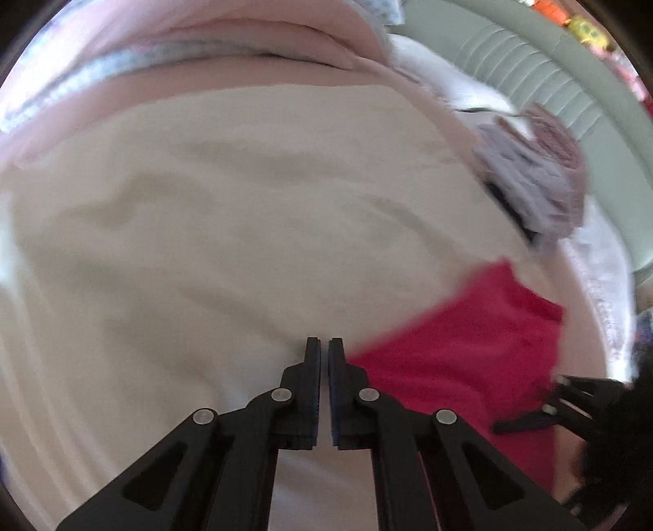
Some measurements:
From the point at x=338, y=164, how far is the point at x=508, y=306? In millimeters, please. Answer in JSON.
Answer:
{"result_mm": 175}
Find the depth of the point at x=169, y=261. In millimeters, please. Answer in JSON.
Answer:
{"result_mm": 101}
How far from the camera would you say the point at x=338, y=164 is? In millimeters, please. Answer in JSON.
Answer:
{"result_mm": 164}
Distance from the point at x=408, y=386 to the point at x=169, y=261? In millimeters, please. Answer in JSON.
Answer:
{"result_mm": 131}
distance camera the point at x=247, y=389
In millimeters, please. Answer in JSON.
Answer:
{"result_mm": 93}
